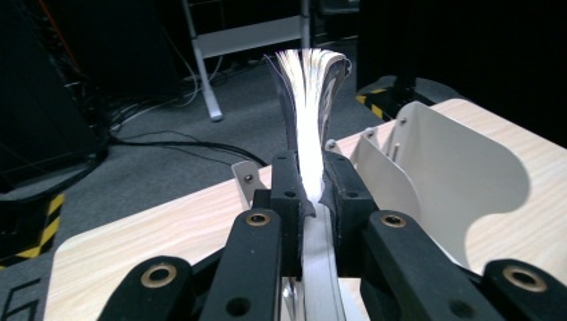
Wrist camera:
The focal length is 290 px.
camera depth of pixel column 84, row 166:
60 inches
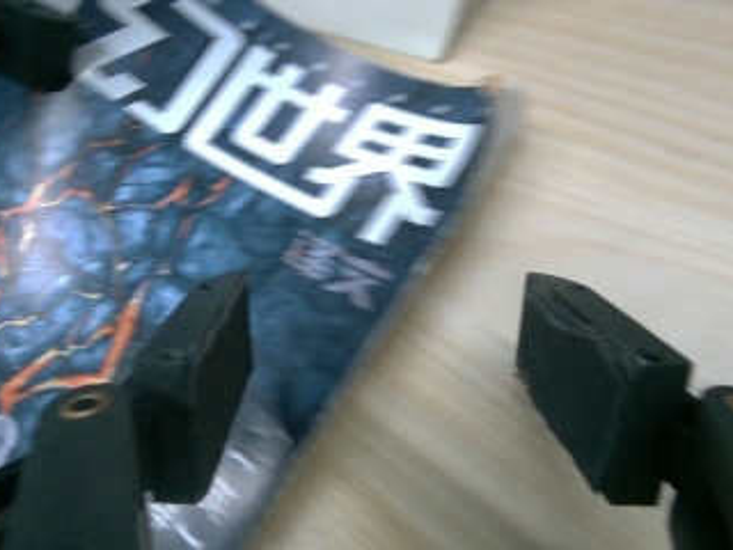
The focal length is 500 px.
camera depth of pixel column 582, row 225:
5 inches
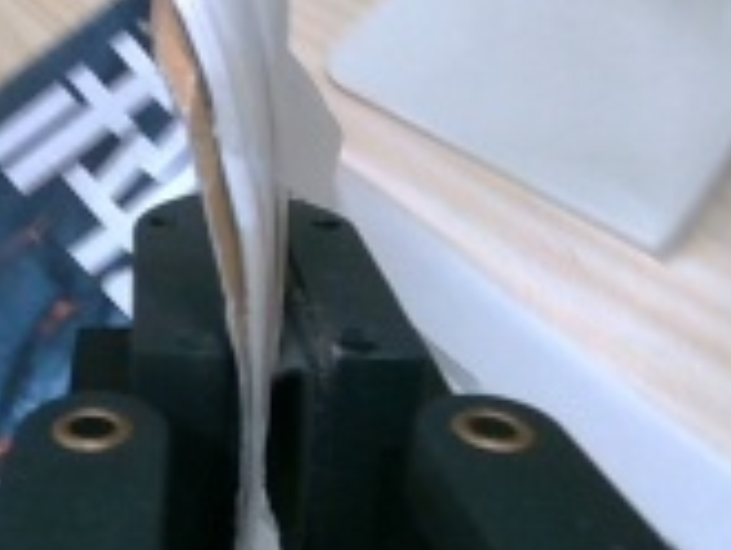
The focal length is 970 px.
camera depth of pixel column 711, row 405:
7 inches
